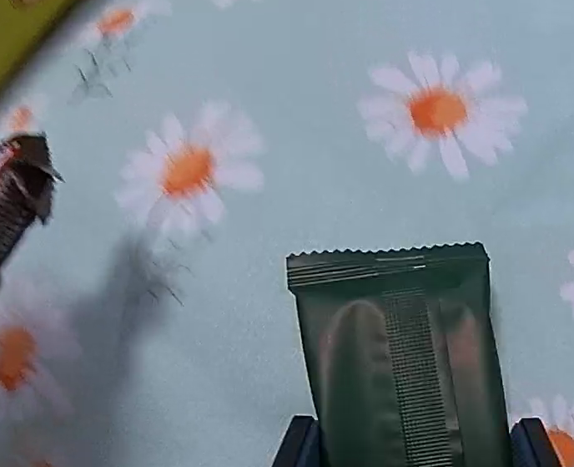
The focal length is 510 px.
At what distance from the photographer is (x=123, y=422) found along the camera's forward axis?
0.522ft

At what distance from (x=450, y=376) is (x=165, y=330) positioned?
99 millimetres

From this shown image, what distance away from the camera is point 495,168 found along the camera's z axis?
0.163 meters

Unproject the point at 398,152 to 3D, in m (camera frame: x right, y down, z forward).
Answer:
(0.038, -0.029, 0.176)

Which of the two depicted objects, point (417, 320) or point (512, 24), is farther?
point (512, 24)

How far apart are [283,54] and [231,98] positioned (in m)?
0.030

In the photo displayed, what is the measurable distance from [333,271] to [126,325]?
0.287 feet

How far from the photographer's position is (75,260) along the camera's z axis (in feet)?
0.637

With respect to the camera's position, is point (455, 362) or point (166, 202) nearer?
point (455, 362)

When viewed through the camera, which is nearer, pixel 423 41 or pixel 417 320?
pixel 417 320

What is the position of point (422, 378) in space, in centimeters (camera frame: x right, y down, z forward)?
(3.0, 3.3, 11.1)

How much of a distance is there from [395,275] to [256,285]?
2.29 inches

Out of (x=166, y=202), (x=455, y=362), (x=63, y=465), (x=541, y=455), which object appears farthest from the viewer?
(x=166, y=202)

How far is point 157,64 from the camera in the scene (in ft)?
0.765

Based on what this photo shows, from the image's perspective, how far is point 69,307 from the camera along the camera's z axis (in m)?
0.185

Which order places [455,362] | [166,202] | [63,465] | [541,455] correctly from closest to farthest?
1. [541,455]
2. [455,362]
3. [63,465]
4. [166,202]

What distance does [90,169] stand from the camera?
8.43 inches

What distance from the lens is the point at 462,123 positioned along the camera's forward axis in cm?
17.5

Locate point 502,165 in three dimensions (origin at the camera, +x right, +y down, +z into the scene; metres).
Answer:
(0.072, -0.024, 0.163)

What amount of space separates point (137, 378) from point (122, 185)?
0.080 metres

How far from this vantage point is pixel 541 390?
127 mm

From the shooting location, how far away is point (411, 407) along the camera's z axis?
0.354 feet

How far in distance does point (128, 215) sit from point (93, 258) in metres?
0.021
